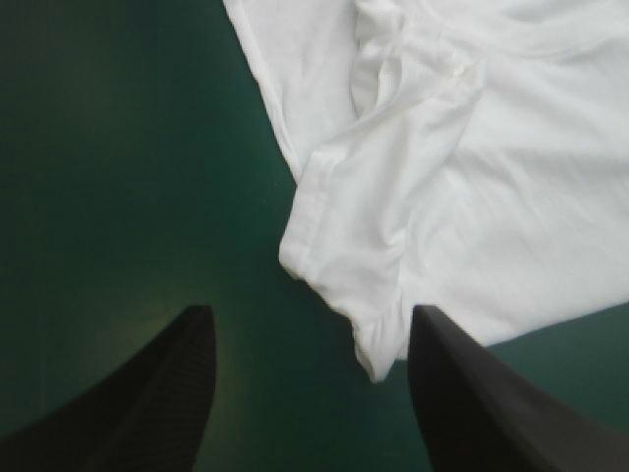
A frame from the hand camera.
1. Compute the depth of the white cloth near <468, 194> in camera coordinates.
About 29.9 centimetres
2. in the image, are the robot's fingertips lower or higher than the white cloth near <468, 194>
Lower
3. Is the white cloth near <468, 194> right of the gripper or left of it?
Right
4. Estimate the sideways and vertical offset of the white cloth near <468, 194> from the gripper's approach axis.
Right 9.7 centimetres, down 2.4 centimetres
